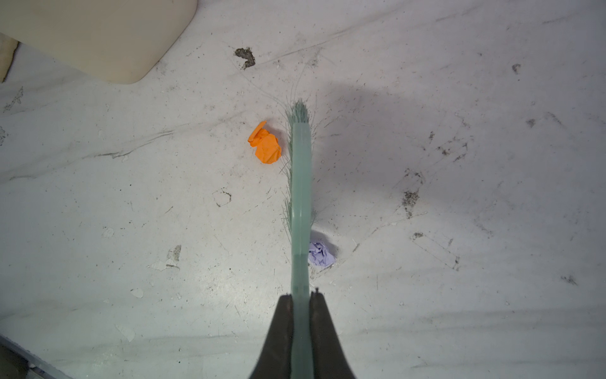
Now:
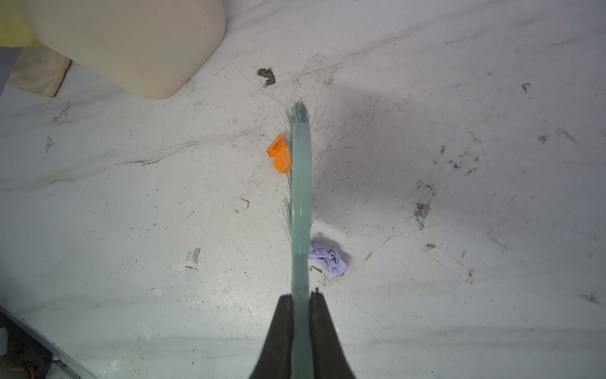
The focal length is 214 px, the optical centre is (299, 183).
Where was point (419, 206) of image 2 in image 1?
[408, 194]
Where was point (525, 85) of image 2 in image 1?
[515, 66]
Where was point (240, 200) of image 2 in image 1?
[222, 194]
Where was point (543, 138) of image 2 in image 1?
[531, 122]
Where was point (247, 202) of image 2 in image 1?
[229, 195]
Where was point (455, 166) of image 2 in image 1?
[444, 152]
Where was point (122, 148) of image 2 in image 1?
[87, 140]
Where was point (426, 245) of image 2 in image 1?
[414, 234]
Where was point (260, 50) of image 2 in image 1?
[237, 27]
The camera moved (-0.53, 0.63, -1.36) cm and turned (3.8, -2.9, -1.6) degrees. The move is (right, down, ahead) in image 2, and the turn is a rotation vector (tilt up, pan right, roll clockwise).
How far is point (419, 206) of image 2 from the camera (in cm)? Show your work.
In image 1: (408, 194)
Lens distortion: small
With the camera's turn undone = (408, 194) rotated by (-3.8, 2.9, 1.6) degrees = (422, 212)
Disparity in y = 212 − 206 = 6 px, too small to triangulate
Estimated depth ≈ 23.5 cm
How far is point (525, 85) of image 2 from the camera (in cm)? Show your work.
In image 1: (515, 66)
Lens distortion: small, but non-square pixels can throw off triangulation
Estimated depth ≈ 23.3 cm
